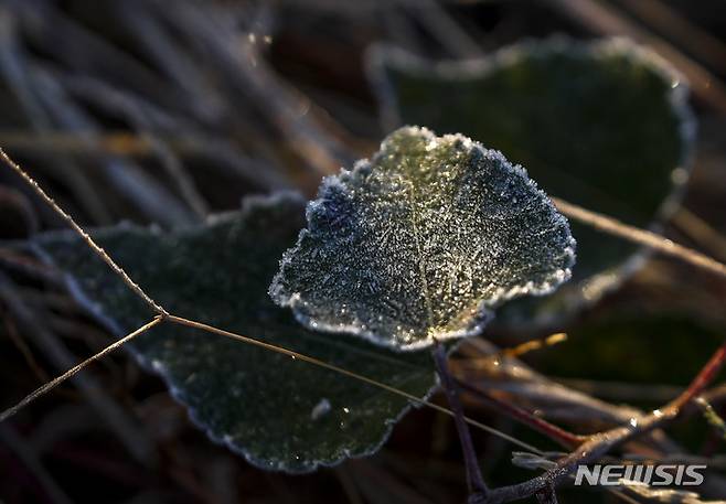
**Question:** Estimate depth: the thin stem seen at [347, 372]. (Unit: cm) Reply in plain English.
**Answer:** In camera coordinates, the thin stem seen at [347, 372] has a depth of 15.6 centimeters.

